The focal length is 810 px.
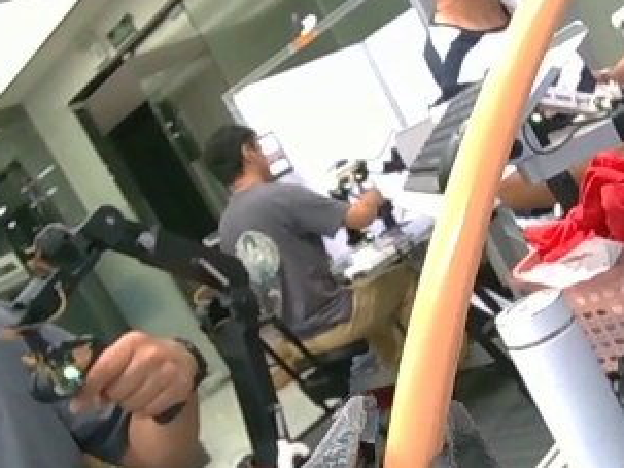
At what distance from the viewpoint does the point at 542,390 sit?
70.4 centimetres

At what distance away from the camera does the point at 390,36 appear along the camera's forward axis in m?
4.011

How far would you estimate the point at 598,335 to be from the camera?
37.34 inches

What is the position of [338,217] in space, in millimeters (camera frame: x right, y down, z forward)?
(104, -55, 2915)

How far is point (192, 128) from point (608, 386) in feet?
15.496

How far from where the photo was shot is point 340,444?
11.4 cm

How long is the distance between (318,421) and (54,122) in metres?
3.385

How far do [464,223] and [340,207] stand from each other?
9.189 ft

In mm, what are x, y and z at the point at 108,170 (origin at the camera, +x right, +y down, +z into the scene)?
(-1303, -404, 5561)

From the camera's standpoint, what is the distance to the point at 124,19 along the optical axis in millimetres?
5286

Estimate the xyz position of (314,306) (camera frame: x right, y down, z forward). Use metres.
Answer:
(0.015, 0.259, 2.897)

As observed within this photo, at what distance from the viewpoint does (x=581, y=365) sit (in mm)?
696

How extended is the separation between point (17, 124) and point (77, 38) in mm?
715

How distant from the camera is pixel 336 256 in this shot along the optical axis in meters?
2.972

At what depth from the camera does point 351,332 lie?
2.917 m

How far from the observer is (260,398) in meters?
0.924
